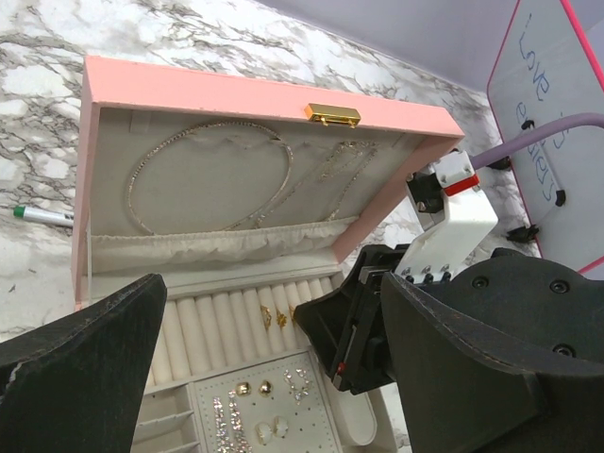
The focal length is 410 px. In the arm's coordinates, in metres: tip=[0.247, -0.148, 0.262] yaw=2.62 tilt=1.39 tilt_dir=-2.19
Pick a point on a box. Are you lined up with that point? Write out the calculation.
Box: pixel (242, 172)
Spot straight below the gripper: (138, 379)
Offset right in the picture ≈ 0.011 m
Offset up in the picture ≈ 0.096 m
Picture right, in the arm's axes = (cos(yaw), sin(yaw)) = (cos(2.62), sin(2.62)) = (-0.867, 0.498)
Picture up, in the arm's axes = (-sin(yaw), cos(yaw)) = (-0.498, -0.867)
Move = offset right × picture right + offset up × picture up = 0.011 × (-0.867, 0.498) + 0.096 × (-0.498, -0.867) = (-0.057, -0.078) m
New position = tip + move = (0.247, -0.148) + (-0.057, -0.078) = (0.190, -0.226) m
Distance to move = √((-0.057)² + (-0.078)²) = 0.097 m
Lined up (within 0.02 m)? 0.097 ≥ 0.02, so no
